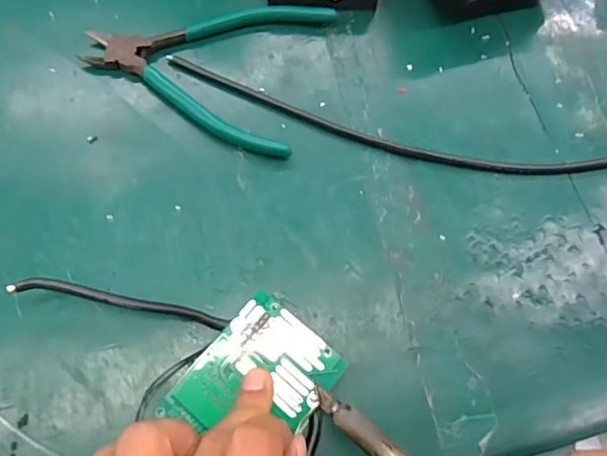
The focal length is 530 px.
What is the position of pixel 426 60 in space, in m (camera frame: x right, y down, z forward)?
(0.083, -0.114, 0.350)

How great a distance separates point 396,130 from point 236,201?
0.362ft

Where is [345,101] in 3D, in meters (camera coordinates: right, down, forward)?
(0.027, -0.082, 0.336)

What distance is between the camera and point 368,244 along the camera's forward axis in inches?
12.05

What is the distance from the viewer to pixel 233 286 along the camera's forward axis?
0.959 feet

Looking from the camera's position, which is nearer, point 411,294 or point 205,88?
point 411,294

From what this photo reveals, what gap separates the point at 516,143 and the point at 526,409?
0.507ft

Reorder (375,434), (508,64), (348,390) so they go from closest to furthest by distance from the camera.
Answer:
(375,434)
(348,390)
(508,64)

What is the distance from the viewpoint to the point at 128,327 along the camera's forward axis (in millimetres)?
281

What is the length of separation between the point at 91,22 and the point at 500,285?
0.310 m

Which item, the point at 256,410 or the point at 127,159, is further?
the point at 127,159

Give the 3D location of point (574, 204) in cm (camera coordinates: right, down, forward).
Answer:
(16.4, -1.5, 32.2)

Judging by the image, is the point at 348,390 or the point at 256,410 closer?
the point at 256,410

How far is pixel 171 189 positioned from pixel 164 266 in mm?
46

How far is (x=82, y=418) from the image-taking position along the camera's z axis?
0.872 ft

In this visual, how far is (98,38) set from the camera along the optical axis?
334 millimetres

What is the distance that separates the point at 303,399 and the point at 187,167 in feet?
0.486

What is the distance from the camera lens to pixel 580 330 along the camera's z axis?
297 millimetres

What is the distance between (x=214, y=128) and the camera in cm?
31.9

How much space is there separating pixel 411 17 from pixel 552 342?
228mm

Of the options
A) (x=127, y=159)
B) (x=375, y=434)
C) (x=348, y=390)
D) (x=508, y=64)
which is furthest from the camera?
(x=508, y=64)

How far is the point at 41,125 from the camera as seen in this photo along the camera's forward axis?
318 millimetres

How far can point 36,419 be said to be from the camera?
263 mm
